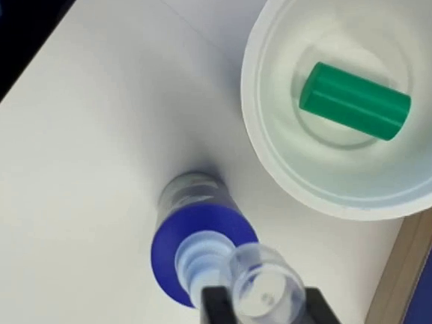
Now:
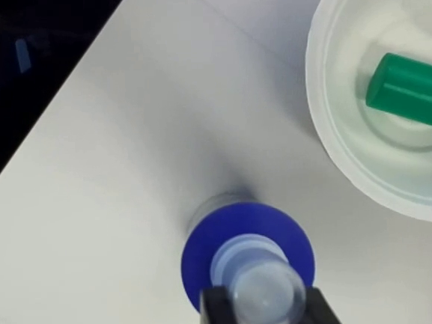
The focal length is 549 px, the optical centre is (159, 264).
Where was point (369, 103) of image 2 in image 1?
[301, 105]
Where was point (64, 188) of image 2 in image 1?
[26, 164]
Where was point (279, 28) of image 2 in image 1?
[227, 27]
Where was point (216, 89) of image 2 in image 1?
[167, 81]
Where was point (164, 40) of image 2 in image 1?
[121, 32]
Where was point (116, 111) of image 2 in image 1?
[75, 96]
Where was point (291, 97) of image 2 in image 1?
[235, 92]
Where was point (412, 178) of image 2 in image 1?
[333, 174]
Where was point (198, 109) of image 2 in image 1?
[150, 99]
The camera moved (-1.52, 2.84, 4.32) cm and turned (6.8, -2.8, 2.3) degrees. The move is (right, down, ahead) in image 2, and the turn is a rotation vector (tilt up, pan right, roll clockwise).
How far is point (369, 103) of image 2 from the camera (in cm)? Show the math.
Same point in image 1: (301, 105)
Lens distortion: small
Corrected for the turn = (301, 105) rotated by (-6.8, 2.8, -2.3) degrees = (321, 166)
Parallax in y = 166 − 103 = 63 px
Pixels from centre = 166 − 264 = -98 px
Depth = (focal length × move down − pixels from centre × move ahead) ÷ parallax = (549 × 2.84 − (-98) × 4.32) ÷ 63 = (1559.16 − (-423.36)) ÷ 63 = 1982.52 ÷ 63 = 31.5 cm
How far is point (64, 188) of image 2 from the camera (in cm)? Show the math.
Same point in image 1: (26, 164)
Lens distortion: small
Corrected for the turn = (26, 164) rotated by (-6.8, 2.8, -2.3) degrees = (53, 236)
Parallax in y = 236 − 188 = 48 px
Pixels from centre = 236 − 264 = -28 px
Depth = (focal length × move down − pixels from centre × move ahead) ÷ parallax = (549 × 2.84 − (-28) × 4.32) ÷ 48 = (1559.16 − (-120.96)) ÷ 48 = 1680.12 ÷ 48 = 35.0 cm
